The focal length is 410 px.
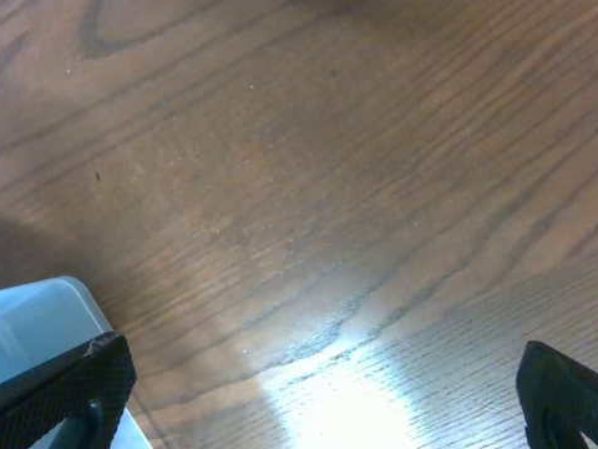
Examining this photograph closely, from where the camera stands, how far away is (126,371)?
9.7cm

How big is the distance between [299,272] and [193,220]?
0.253 ft

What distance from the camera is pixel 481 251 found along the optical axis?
23.9 cm

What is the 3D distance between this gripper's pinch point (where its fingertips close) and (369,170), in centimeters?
16.9

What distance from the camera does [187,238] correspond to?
0.887 feet

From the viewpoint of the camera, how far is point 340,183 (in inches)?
9.78

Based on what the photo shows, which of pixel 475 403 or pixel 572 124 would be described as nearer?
pixel 572 124

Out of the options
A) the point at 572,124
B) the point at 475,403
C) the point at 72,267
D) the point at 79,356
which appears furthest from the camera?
the point at 72,267

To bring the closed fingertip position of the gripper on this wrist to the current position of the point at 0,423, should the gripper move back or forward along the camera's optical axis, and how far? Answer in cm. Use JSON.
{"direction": "back", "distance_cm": 3.1}

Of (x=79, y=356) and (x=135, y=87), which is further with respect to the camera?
(x=135, y=87)

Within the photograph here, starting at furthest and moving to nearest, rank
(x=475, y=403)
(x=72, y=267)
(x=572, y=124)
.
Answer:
(x=72, y=267), (x=475, y=403), (x=572, y=124)

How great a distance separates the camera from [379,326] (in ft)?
0.840

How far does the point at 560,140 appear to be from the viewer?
0.735 ft

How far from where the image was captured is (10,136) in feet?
0.926

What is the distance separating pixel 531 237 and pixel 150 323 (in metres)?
0.253

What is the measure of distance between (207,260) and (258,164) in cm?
7.2

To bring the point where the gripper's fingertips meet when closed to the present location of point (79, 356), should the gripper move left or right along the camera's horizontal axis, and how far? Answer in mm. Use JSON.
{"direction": "left", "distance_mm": 48}

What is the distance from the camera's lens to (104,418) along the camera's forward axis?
0.285 feet

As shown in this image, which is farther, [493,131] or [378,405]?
[378,405]

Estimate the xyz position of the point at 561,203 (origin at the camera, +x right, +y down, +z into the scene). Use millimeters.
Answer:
(154, -12, 228)

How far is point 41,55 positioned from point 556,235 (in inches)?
13.55

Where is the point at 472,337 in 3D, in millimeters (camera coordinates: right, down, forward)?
(109, 70, 247)

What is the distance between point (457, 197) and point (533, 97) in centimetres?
7.0

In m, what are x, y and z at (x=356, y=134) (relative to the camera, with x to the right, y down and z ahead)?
(0.035, -0.055, 0.243)

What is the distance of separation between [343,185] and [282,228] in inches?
1.87

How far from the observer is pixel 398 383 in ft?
0.849

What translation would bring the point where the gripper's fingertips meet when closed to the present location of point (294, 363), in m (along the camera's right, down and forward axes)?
(-0.007, 0.058, 0.174)
